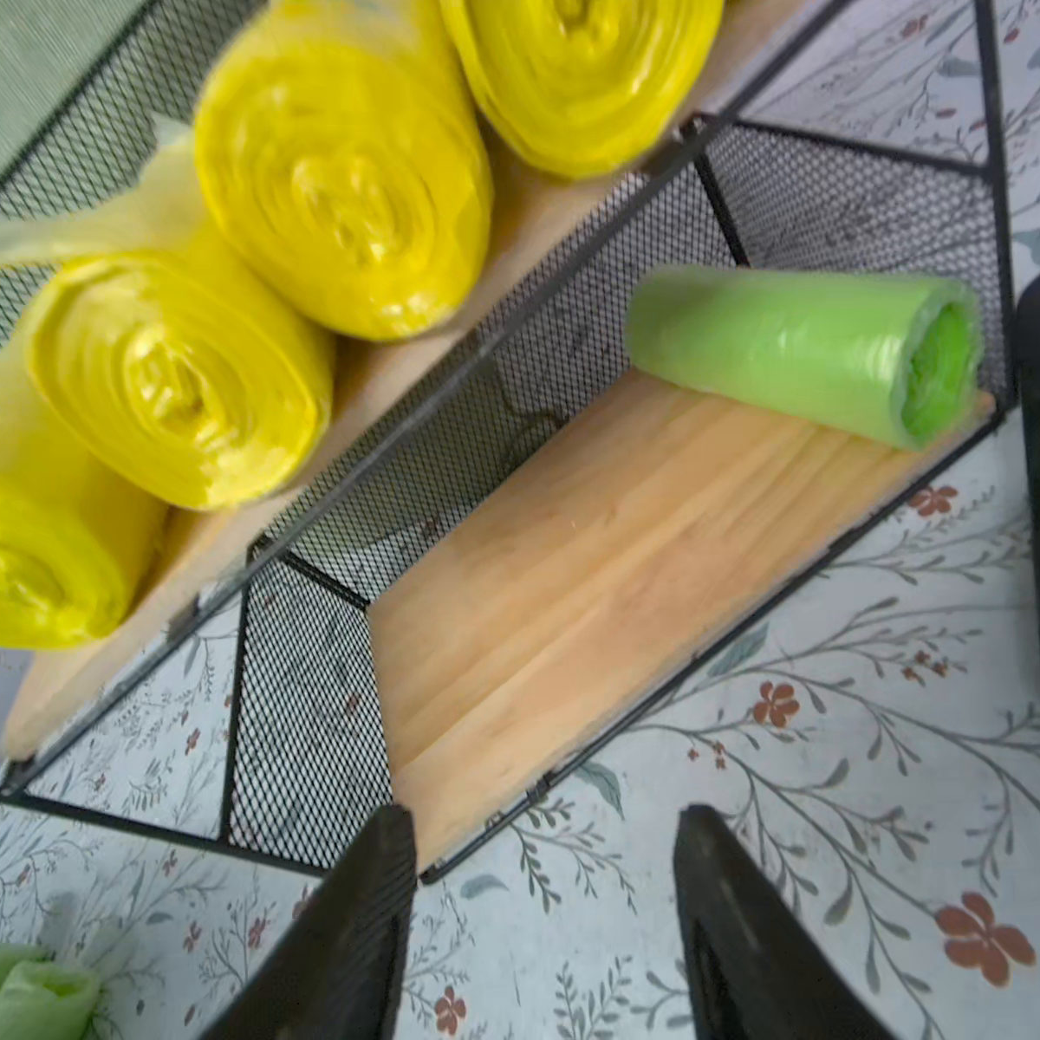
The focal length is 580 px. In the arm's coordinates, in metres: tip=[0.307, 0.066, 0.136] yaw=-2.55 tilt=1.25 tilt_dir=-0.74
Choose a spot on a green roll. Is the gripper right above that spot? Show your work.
Green roll: at (857, 352)
Where the gripper would land: (789, 937)
Offset right in the image: about 0.079 m
Offset up in the image: about 0.137 m
Image right, in the arm's axes = (cos(yaw), sin(yaw)) = (cos(-2.55), sin(-2.55)) = (-0.830, -0.558)
Image up, in the arm's axes = (-sin(yaw), cos(yaw)) = (0.558, -0.830)
Move = offset right * image right + offset up * image up = 0.079 * (-0.830, -0.558) + 0.137 * (0.558, -0.830) = (0.011, -0.158) m
Goal = tip + move = (0.307, 0.066) + (0.011, -0.158) = (0.318, -0.092) m
Length of the move = sqrt(0.011^2 + (-0.158)^2) = 0.158 m
Lined up (within 0.02 m)? 0.158 >= 0.02, so no
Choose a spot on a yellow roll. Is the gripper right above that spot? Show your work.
Yellow roll: at (343, 167)
Where the gripper would land: (789, 937)
Offset right in the image: about 0.009 m, after correcting for the viewing angle (in raw pixels, the point is left of the landing spot)
Offset up in the image: about 0.082 m
Image right, in the arm's axes = (cos(yaw), sin(yaw)) = (cos(-2.55), sin(-2.55)) = (-0.830, -0.558)
Image up, in the arm's axes = (-sin(yaw), cos(yaw)) = (0.558, -0.830)
Move = offset right * image right + offset up * image up = 0.009 * (-0.830, -0.558) + 0.082 * (0.558, -0.830) = (0.038, -0.073) m
Goal = tip + move = (0.307, 0.066) + (0.038, -0.073) = (0.345, -0.007) m
Length of the move = sqrt(0.038^2 + (-0.073)^2) = 0.082 m
Lined up (within 0.02 m)? 0.082 >= 0.02, so no
